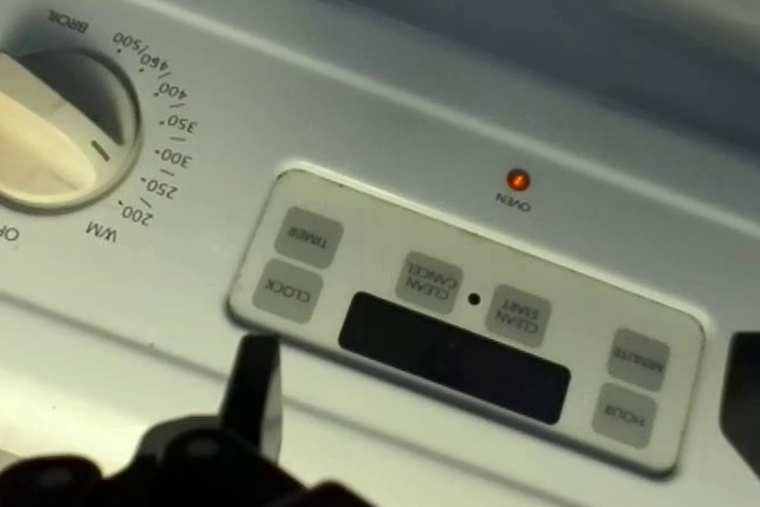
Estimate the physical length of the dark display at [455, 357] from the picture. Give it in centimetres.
7.1
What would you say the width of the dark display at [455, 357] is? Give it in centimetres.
1.9
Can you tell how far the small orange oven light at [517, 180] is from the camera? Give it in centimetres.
26.9
